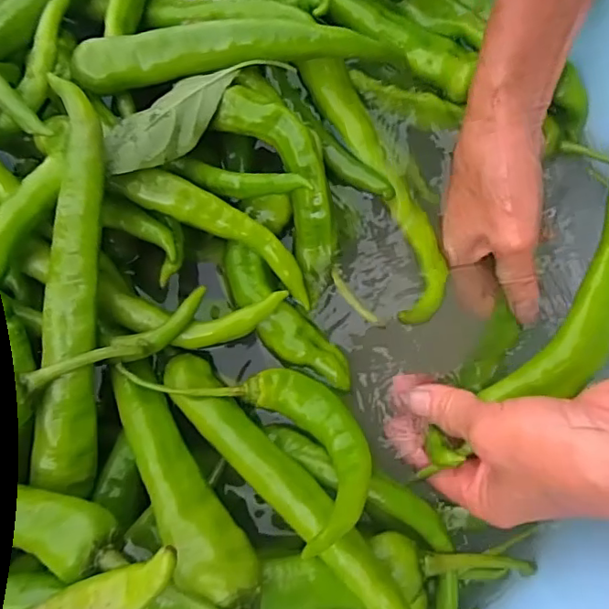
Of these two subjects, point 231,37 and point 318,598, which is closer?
point 318,598

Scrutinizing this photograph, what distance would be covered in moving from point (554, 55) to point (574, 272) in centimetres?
12.2

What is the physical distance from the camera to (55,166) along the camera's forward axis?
0.838 feet

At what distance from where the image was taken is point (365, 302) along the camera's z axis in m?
0.301

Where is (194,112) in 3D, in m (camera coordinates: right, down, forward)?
(-0.056, -0.097, 0.276)

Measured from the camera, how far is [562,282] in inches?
12.66

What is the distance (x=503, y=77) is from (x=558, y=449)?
17.9cm

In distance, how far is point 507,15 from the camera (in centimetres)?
26.4

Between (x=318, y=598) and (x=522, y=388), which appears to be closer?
(x=318, y=598)

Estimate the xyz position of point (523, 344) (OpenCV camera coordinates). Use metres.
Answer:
(0.123, 0.022, 0.307)

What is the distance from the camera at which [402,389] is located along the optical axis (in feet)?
0.962

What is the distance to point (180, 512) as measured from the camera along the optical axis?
232 mm

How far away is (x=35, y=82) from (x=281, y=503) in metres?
0.242

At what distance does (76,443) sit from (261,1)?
25.8cm

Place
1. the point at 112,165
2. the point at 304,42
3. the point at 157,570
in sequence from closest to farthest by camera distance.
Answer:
the point at 157,570, the point at 112,165, the point at 304,42

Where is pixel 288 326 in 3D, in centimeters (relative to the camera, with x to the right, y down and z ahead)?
(-0.9, 1.2, 29.0)

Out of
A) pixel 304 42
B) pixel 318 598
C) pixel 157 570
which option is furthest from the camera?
pixel 304 42

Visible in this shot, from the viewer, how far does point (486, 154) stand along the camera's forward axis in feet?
0.933

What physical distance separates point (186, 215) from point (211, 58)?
0.086 m

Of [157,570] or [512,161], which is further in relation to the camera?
[512,161]

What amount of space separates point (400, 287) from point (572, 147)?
139mm

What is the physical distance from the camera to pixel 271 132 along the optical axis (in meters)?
0.285

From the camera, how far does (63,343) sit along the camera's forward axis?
0.245m
